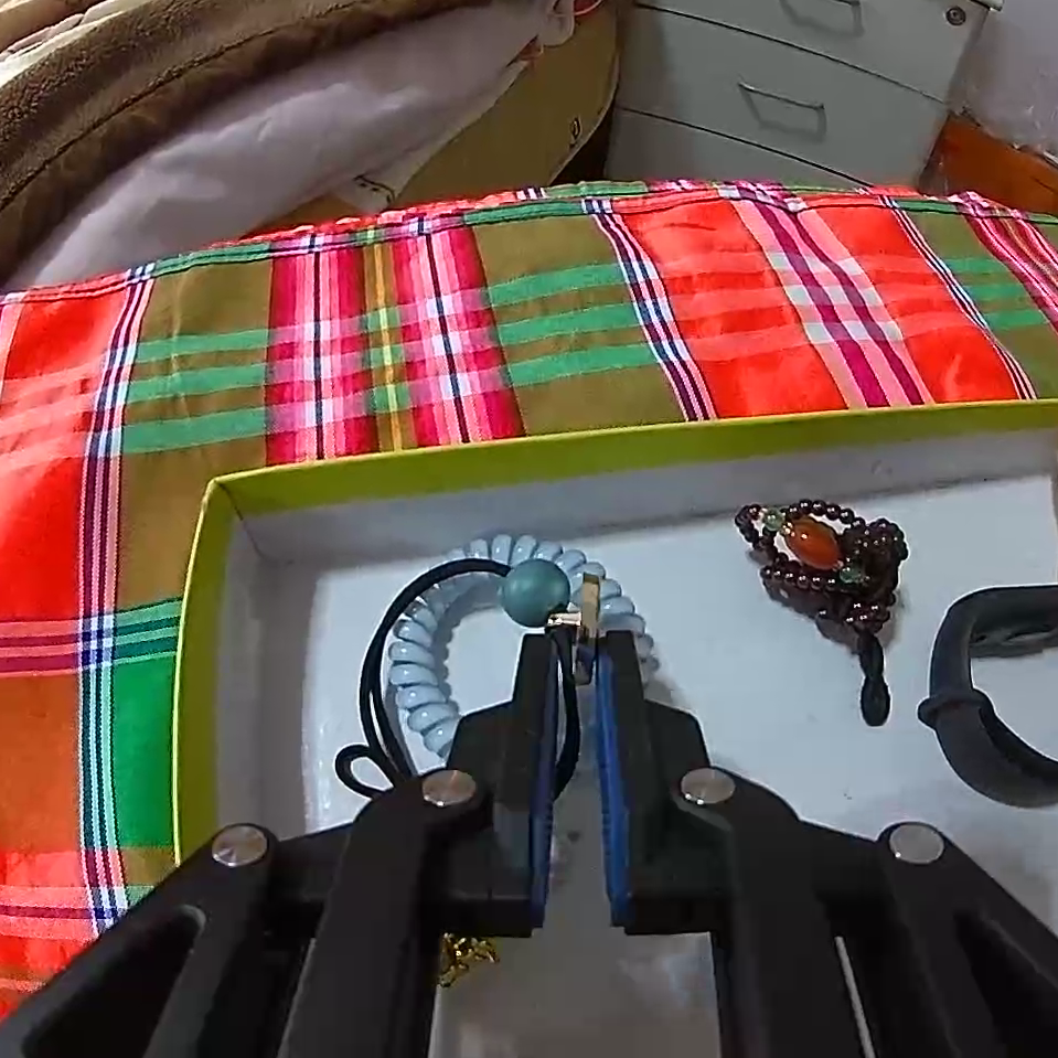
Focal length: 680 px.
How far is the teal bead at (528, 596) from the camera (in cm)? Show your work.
True span ≈ 1.5 cm
Edge pixels: (509, 616), (559, 566)
Apparent span = √((559 - 509)² + (616 - 566)²) = 71 px
Depth = focal length · true span / apparent span = 680 · 1.5 / 71 = 14.4 cm
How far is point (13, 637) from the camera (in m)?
0.120
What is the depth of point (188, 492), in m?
0.151
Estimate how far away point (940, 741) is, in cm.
13.2
